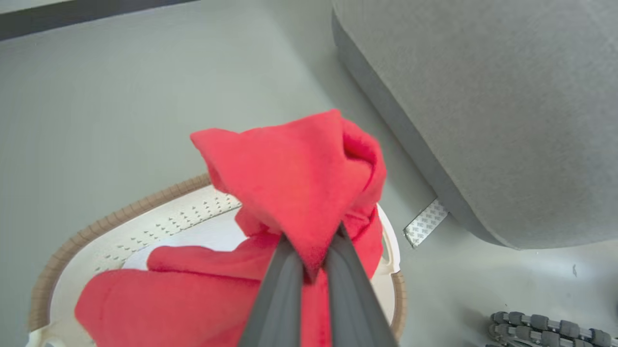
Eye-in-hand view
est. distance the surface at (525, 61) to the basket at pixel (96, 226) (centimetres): 44.5
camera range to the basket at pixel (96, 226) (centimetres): 18.3
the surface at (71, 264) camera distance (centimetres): 17.8
